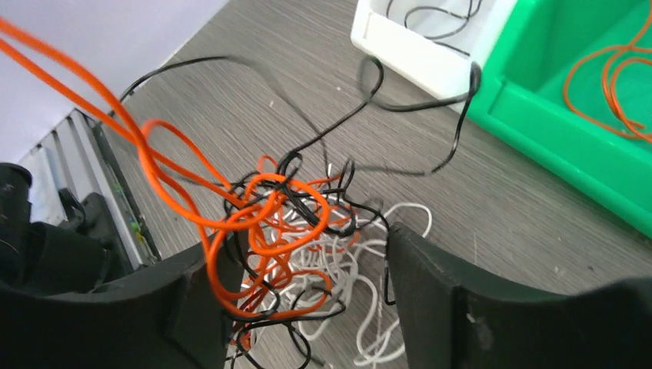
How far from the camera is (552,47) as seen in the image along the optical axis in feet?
0.626

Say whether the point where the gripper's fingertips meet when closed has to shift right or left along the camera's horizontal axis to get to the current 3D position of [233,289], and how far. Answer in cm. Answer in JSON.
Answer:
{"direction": "left", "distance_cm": 3.1}

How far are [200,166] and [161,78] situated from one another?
0.187 m

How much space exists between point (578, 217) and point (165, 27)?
56.7 cm

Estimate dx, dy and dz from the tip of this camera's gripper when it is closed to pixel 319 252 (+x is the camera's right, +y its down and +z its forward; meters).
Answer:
(0.001, 0.026, 0.078)

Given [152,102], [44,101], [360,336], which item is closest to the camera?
[360,336]

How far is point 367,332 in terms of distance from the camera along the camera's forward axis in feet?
0.646

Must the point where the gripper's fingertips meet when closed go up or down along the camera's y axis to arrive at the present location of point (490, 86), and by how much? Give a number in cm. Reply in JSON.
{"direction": "up", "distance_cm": 7.5}

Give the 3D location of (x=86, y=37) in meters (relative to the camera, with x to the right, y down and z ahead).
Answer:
(-0.327, -0.210, 0.457)

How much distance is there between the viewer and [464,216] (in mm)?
204

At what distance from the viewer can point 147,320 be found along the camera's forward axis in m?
0.064

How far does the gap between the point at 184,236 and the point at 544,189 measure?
0.274 meters

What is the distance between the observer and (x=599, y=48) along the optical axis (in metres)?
0.212

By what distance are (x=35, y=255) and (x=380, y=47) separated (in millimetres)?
300

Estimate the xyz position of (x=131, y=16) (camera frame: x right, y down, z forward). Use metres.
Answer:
(-0.275, -0.248, 0.474)

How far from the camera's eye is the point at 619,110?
177 millimetres

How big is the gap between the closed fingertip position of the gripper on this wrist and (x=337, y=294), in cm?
8.2

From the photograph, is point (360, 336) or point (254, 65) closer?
point (360, 336)

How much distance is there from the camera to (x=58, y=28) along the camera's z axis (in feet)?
1.427

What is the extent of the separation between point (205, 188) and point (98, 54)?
0.335m

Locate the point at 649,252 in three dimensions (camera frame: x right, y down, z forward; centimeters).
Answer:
(16.0, 3.1, 16.1)

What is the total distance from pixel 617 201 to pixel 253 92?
300 millimetres

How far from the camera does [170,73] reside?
0.432 meters

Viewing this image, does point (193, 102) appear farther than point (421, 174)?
Yes

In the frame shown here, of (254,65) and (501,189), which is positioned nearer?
(501,189)

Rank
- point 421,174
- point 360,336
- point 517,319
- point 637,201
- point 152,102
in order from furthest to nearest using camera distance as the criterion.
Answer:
1. point 152,102
2. point 421,174
3. point 360,336
4. point 637,201
5. point 517,319

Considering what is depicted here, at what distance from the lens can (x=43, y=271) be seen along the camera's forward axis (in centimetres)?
24.4
